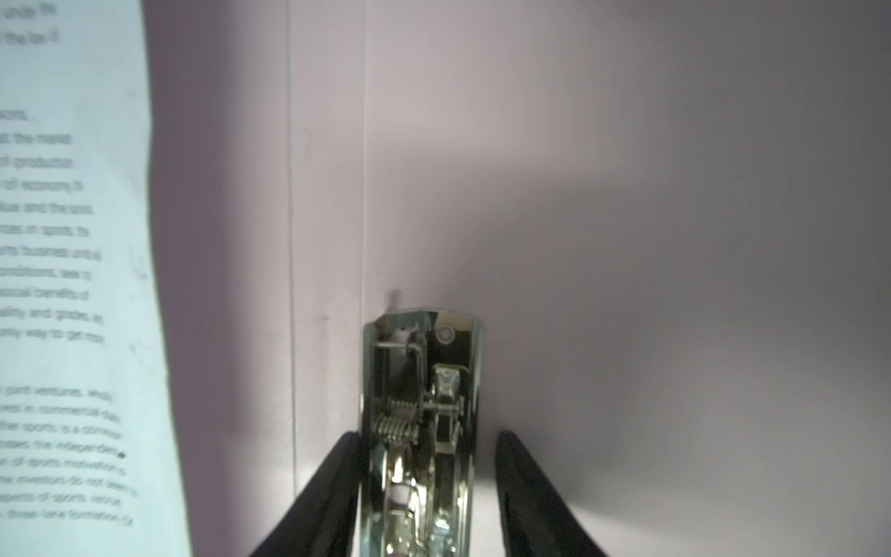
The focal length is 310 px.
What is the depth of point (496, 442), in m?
0.093
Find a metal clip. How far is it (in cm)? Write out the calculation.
Pixel: (422, 345)
Endpoints: (362, 432), (475, 435)
Size in pixels = sqrt((475 - 362)**2 + (435 - 432)**2) = 113 px
Real size ~ 3.2 cm
Distance = focal length * real size / size in pixels = 310 * 3.2 / 113 = 8.8 cm
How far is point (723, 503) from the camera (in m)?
0.090
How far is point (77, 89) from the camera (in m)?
0.078
